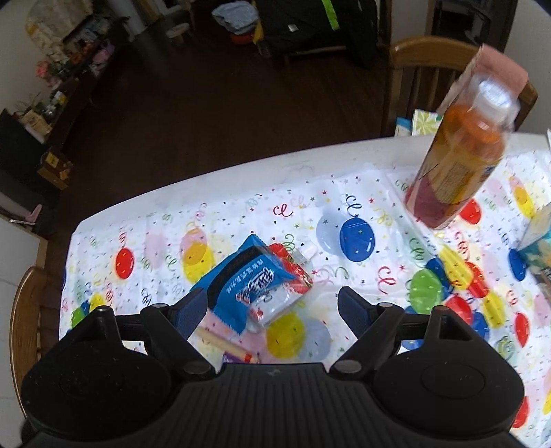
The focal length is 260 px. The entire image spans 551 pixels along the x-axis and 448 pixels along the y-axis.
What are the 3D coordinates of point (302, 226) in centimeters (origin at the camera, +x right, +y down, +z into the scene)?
(3.5, -0.4, 30.4)

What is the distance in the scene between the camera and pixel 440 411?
3.5 centimetres

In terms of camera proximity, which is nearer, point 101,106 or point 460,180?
point 460,180

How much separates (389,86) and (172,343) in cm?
65.2

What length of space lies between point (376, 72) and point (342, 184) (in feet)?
5.033

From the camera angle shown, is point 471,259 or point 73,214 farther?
point 73,214

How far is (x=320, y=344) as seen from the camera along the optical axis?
0.250 metres

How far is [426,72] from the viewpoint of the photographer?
492 millimetres

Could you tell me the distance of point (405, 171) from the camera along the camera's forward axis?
11.79 inches

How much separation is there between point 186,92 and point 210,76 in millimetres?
221

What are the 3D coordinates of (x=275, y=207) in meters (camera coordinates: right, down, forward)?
(0.004, -0.027, 0.320)

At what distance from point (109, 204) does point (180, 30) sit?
6.917 feet

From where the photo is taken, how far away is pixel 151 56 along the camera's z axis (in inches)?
84.70

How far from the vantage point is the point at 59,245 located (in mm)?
1390

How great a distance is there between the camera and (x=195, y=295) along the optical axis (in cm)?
11.7

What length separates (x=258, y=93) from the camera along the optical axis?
144.8 cm

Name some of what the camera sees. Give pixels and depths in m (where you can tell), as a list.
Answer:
- clear red-printed packet (286,293)
- orange drink bottle (458,162): 0.168 m
- tan sausage stick (220,345): 0.265 m
- blue snack bag (241,283): 0.223 m

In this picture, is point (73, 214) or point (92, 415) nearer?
point (92, 415)
